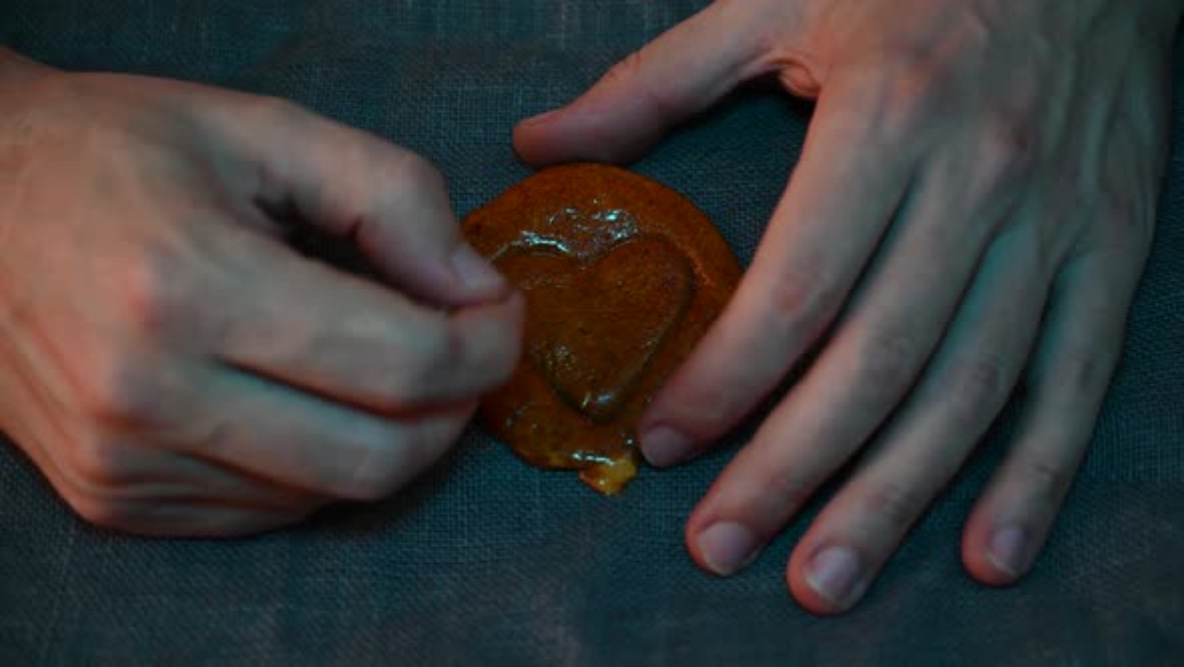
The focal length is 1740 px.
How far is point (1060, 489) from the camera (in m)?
0.361
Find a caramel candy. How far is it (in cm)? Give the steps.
Pixel: (597, 310)
Opposite edges: (572, 467), (621, 169)
Apparent size = √((621 - 572)² + (467 - 169)²) = 302 px
Actual size ≈ 6.6 cm
Depth = focal length × actual size / apparent size = 1740 × 6.6 / 302 = 38.0 cm
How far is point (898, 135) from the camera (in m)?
0.363
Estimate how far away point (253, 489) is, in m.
0.337
